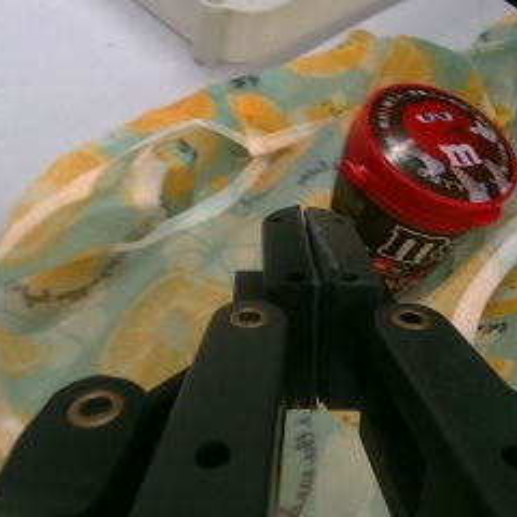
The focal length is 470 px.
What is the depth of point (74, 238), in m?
0.15
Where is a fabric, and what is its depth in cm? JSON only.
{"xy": [175, 179], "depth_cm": 17.2}
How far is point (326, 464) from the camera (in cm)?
13.0
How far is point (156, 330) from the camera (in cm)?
14.7
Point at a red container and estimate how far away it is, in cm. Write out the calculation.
Pixel: (427, 177)
Opposite edges: (364, 105), (466, 234)
Apparent size = √((466 − 364)² + (234 − 105)²) = 164 px
Real size ≈ 6.0 cm
Depth = focal length × real size ÷ apparent size = 470 × 6.0 ÷ 164 = 17.2 cm
